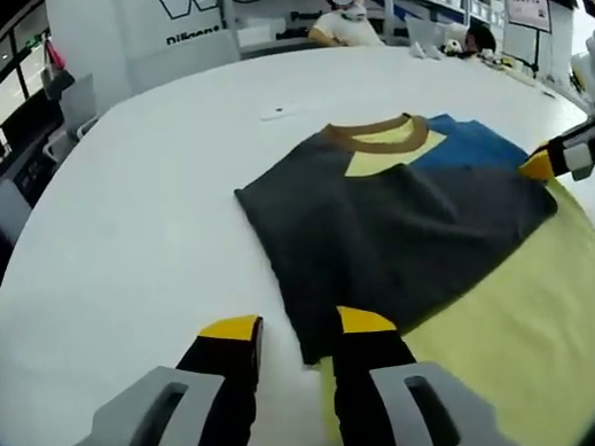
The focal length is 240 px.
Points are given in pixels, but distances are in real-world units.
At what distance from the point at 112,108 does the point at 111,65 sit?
1613mm

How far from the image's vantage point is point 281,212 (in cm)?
17.8

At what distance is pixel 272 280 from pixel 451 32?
207.6 cm

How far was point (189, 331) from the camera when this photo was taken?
0.13 meters

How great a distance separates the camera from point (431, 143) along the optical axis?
232 mm

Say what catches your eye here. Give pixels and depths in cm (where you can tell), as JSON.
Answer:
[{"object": "white table", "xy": [133, 239], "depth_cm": 18.1}, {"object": "folded T-shirt", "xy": [402, 221], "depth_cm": 16.3}, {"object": "yellow template", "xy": [534, 330]}]

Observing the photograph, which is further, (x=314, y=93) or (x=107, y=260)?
(x=314, y=93)

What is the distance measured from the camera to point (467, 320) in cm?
11.1

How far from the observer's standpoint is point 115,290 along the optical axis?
14.5cm

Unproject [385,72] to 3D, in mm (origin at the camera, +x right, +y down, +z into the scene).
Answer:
(214, -349, 467)

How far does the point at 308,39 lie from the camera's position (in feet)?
5.09

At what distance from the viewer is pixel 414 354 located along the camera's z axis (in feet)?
0.34

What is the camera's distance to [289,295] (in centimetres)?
13.5

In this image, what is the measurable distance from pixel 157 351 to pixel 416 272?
166mm

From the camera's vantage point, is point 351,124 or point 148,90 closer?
point 351,124

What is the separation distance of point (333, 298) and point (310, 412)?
64mm

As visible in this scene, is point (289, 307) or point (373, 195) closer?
point (289, 307)

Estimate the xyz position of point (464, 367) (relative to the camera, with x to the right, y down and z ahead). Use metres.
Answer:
(0.093, 0.082, 0.093)
